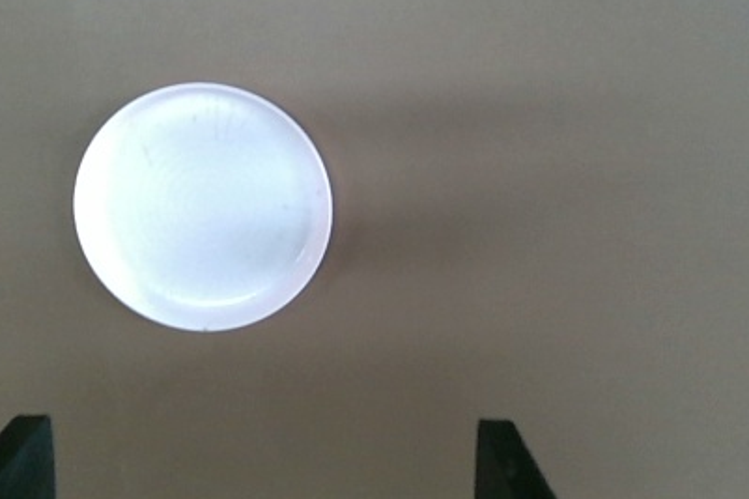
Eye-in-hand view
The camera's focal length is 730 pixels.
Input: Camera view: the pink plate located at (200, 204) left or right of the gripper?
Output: The pink plate located at (200, 204)? left.
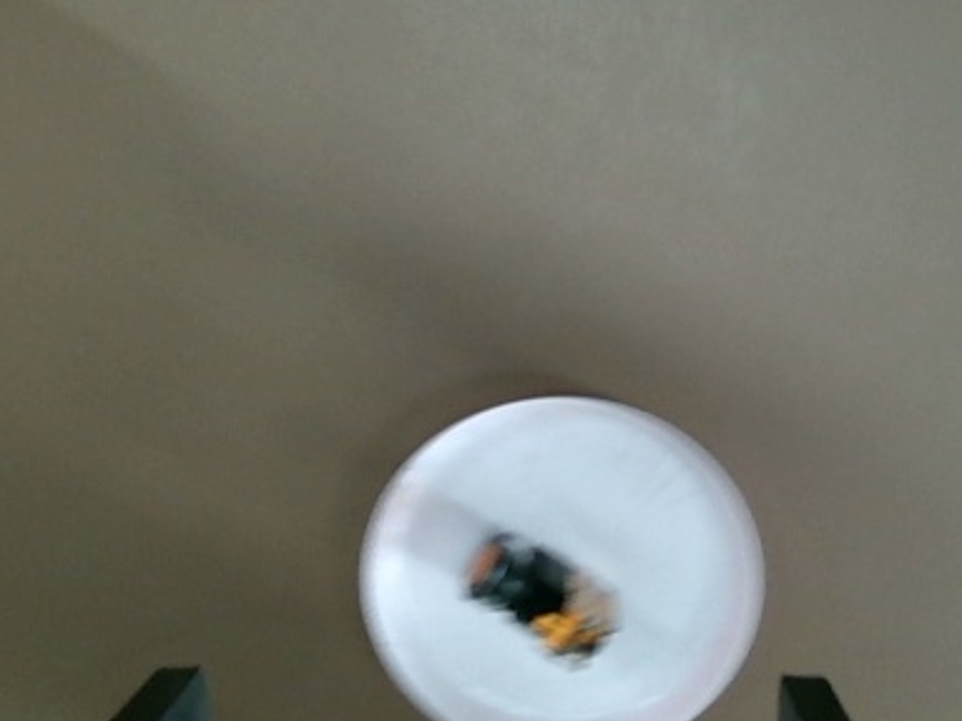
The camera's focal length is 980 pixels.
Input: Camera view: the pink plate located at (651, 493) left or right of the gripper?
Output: The pink plate located at (651, 493)? right.
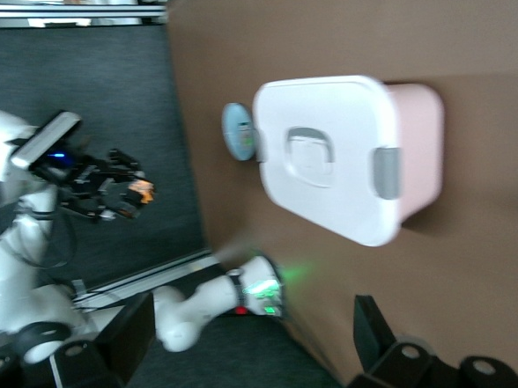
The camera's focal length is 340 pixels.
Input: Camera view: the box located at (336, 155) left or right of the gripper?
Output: The box located at (336, 155)? right.
